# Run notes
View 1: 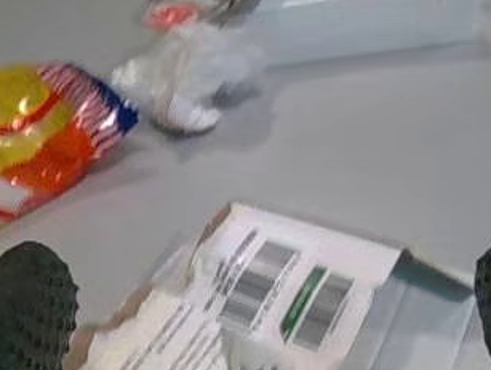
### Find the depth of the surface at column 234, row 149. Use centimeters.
29.1 cm

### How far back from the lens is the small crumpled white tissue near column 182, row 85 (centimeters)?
30.1 cm

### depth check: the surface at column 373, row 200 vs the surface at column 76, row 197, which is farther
the surface at column 76, row 197

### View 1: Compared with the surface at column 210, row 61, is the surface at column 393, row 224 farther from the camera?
no

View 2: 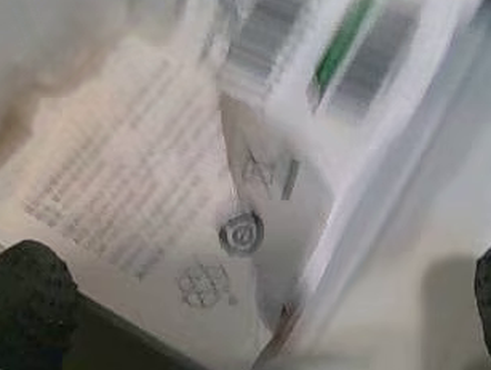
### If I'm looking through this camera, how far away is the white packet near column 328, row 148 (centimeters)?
11.3 cm

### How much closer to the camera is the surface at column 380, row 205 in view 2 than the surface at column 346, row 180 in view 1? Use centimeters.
13.4 cm

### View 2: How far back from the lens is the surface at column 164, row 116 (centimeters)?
12.4 cm

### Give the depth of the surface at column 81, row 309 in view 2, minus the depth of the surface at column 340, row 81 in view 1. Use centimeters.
-21.0 cm

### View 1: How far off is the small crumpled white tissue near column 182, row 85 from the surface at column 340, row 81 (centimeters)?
7.9 cm

